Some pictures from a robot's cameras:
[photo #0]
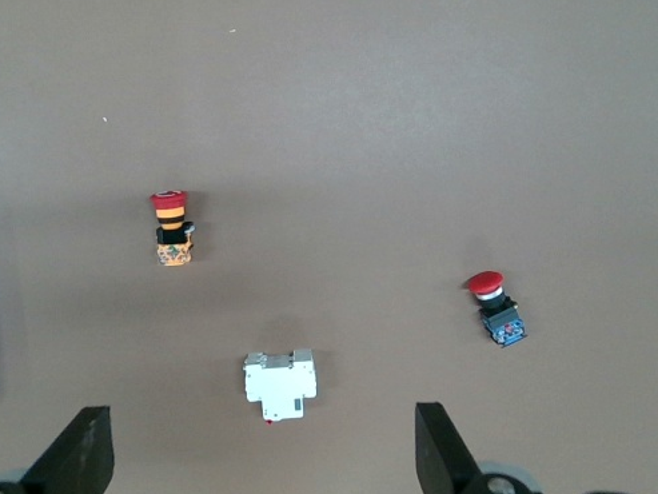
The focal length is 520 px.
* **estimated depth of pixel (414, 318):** 60.2 cm
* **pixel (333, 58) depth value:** 53.7 cm
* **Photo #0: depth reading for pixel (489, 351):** 61.5 cm
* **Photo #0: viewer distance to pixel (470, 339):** 61.1 cm
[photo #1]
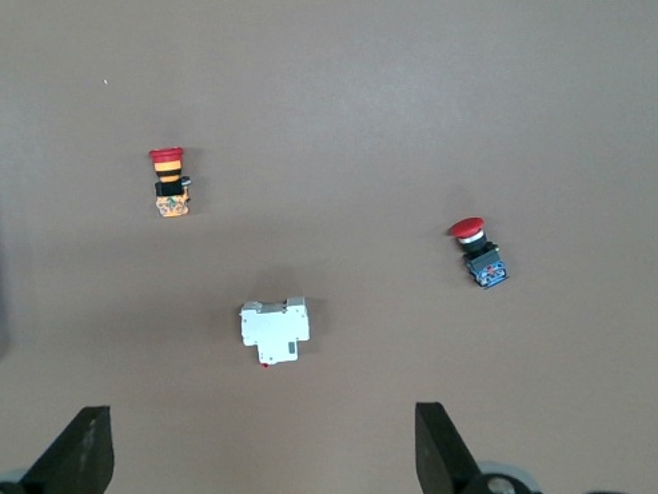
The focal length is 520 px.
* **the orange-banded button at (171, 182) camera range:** 57.1 cm
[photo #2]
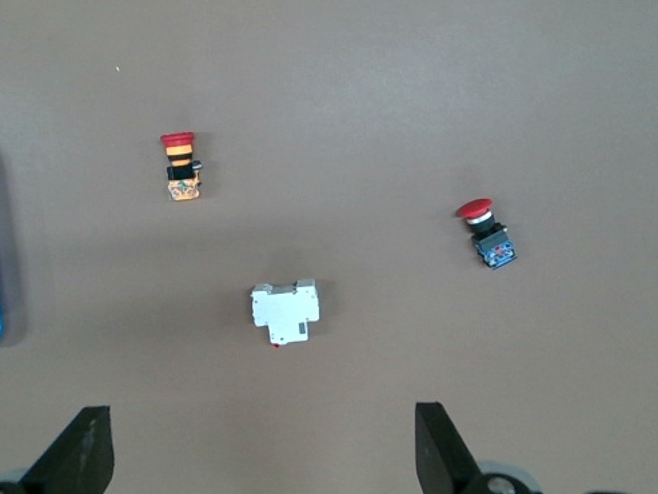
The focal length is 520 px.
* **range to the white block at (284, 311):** 61.0 cm
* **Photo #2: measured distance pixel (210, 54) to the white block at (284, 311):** 31.3 cm
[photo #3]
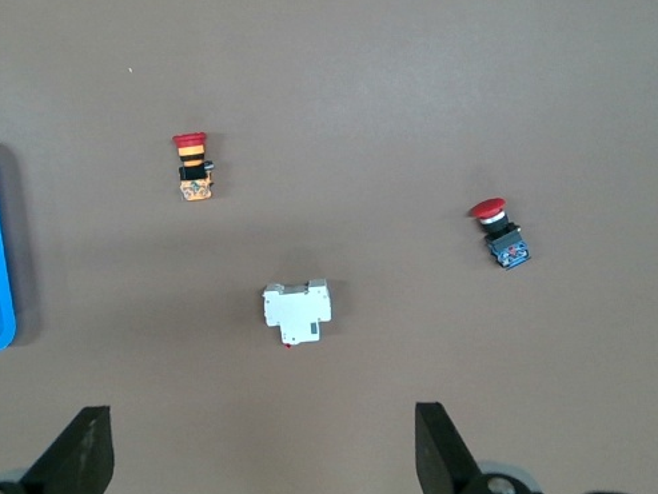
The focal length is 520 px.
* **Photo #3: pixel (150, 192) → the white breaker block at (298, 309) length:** 22.9 cm
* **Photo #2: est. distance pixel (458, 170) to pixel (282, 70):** 23.8 cm
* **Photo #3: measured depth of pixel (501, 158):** 61.2 cm
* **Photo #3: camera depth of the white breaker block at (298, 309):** 61.0 cm
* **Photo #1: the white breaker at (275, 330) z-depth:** 59.9 cm
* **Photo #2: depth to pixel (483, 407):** 68.0 cm
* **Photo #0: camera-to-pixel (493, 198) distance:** 57.7 cm
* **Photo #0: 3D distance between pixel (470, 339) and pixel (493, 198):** 16.5 cm
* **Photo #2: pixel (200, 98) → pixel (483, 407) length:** 52.3 cm
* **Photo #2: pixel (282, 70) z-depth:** 58.9 cm
